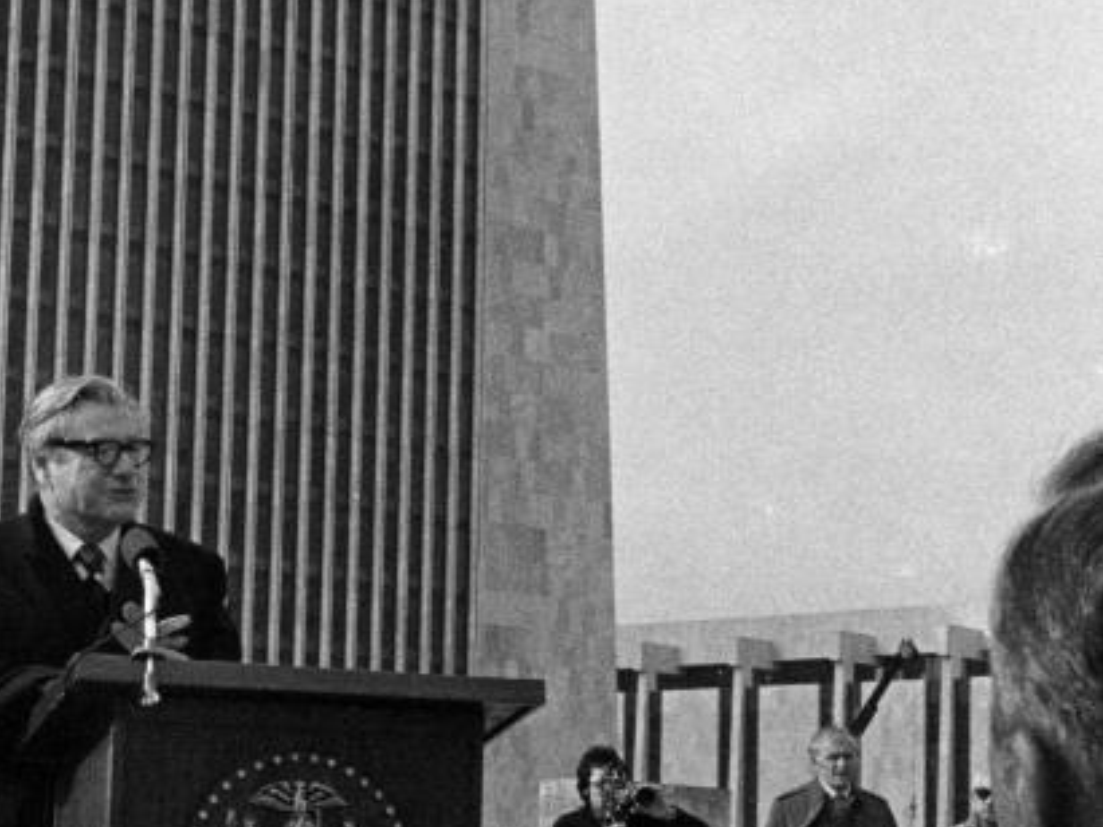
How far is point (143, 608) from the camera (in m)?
4.512
